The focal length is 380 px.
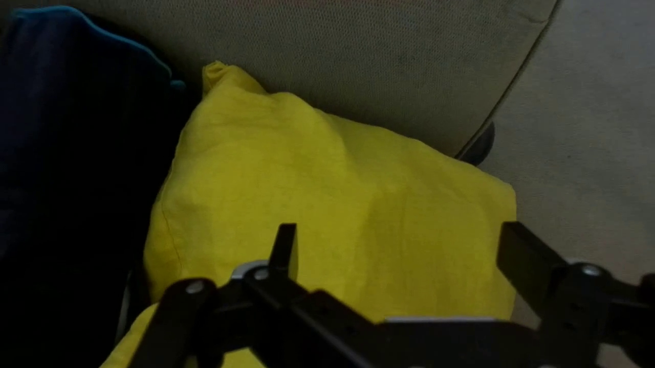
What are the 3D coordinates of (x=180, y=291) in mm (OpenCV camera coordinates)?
(-41, 29, 104)

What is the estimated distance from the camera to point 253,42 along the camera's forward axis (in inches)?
14.85

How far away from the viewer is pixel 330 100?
440mm

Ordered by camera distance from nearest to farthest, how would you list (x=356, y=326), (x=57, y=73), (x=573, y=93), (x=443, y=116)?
1. (x=356, y=326)
2. (x=57, y=73)
3. (x=443, y=116)
4. (x=573, y=93)

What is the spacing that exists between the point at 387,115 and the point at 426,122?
56 mm

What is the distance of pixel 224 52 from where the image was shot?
0.385 meters

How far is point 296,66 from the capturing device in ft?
1.302

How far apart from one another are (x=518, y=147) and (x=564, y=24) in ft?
1.735

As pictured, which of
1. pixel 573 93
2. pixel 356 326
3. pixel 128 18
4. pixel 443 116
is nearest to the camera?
pixel 356 326

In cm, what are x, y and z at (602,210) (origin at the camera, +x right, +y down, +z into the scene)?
(74.9, 6.7, 103.5)

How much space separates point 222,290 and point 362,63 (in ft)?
1.085

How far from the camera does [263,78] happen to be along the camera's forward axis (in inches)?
16.42

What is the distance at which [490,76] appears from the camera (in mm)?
428

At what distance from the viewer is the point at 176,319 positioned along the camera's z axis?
0.093 meters

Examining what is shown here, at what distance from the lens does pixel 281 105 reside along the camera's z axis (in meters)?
0.360

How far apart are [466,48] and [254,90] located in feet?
0.746

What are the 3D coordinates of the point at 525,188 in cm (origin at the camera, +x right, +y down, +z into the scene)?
(53.0, 0.7, 101.9)

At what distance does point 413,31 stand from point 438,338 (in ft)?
1.133

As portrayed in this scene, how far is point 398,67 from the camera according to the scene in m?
0.400

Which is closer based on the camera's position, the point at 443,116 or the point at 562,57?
the point at 443,116

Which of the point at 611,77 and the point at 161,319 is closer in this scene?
the point at 161,319

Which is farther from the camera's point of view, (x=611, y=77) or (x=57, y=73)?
(x=611, y=77)

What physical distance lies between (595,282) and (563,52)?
4.459 feet
